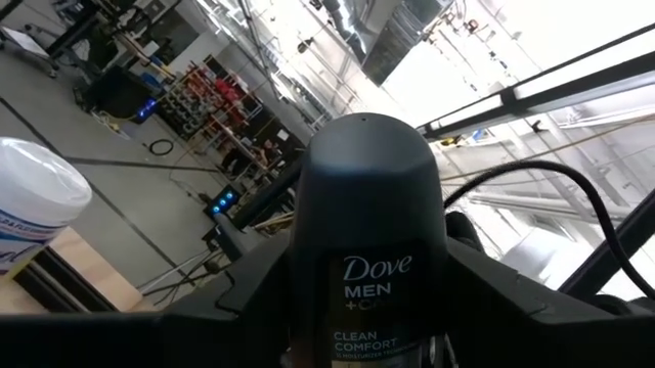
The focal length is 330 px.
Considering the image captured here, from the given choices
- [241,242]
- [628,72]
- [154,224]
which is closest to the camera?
[241,242]

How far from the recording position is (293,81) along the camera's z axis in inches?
195.62

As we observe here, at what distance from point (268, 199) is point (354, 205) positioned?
107.9 cm

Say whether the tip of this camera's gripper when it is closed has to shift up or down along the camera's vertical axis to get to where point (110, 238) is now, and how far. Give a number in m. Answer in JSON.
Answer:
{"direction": "down", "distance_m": 0.365}

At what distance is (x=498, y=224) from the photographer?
438.2 centimetres

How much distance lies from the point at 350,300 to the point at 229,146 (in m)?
5.296

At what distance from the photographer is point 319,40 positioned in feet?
16.221

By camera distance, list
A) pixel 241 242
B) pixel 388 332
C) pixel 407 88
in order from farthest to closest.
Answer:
pixel 407 88 > pixel 241 242 > pixel 388 332

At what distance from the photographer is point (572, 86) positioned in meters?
2.118

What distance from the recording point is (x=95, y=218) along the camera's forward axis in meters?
2.561

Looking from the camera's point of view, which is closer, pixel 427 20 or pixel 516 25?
pixel 516 25

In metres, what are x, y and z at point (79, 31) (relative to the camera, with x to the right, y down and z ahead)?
(-2.971, -1.857, 3.884)

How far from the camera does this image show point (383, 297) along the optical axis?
3.05 inches

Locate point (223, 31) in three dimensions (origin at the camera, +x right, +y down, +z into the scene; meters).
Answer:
(-1.589, -2.339, 4.917)

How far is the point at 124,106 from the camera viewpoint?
4290mm

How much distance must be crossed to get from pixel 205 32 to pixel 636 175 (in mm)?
5451

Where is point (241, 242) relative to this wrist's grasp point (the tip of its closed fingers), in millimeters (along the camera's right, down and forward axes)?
(-274, 144, 874)

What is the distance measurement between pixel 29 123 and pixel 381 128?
12.458 ft

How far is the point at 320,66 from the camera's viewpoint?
4.935 metres

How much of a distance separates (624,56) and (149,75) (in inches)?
199.27

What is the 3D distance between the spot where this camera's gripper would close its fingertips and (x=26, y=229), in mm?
399

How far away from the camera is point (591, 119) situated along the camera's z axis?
2.883 m

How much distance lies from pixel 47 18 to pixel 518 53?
5.178m

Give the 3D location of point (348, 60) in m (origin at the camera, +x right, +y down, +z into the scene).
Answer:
(0.273, -1.892, 4.928)

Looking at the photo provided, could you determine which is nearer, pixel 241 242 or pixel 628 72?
pixel 241 242

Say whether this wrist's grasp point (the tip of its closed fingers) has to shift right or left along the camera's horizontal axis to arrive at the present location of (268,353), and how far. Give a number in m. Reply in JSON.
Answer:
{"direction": "left", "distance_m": 0.024}

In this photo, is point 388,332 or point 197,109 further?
point 197,109
